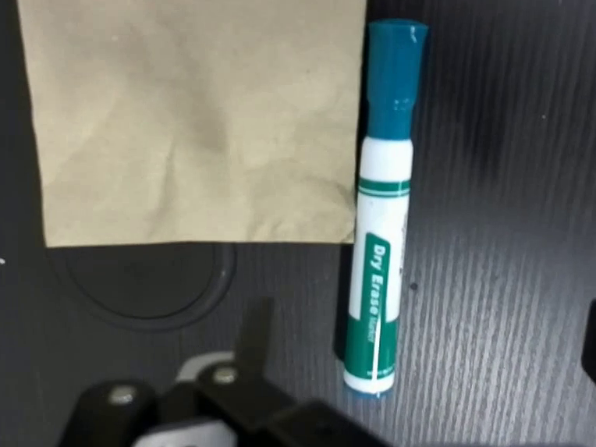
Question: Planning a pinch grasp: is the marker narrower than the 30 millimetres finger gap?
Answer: yes

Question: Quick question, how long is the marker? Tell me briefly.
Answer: About 131 millimetres.

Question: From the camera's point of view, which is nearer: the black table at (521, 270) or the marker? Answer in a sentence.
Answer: The marker is nearer.

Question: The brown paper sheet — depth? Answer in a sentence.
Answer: The brown paper sheet sits about 193 millimetres away.

